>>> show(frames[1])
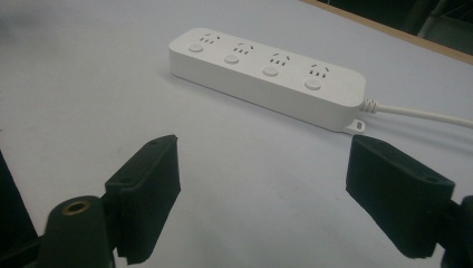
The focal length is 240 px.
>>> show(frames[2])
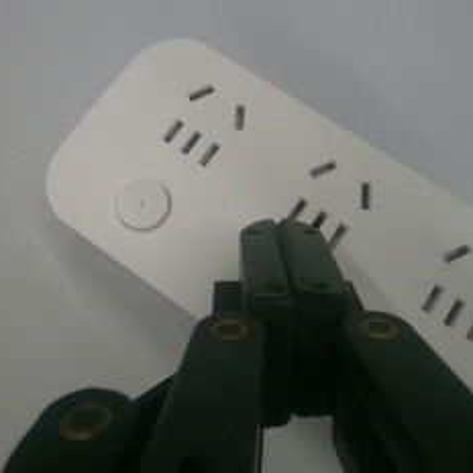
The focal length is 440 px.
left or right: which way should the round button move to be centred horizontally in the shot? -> Right
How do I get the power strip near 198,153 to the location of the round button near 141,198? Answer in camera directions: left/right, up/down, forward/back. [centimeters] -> 1.5 centimetres to the left; 1.3 centimetres down; 0.4 centimetres back
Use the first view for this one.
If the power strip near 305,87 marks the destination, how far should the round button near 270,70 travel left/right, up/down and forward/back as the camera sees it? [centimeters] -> 3.0 centimetres to the right; 1.8 centimetres down; 1.2 centimetres back
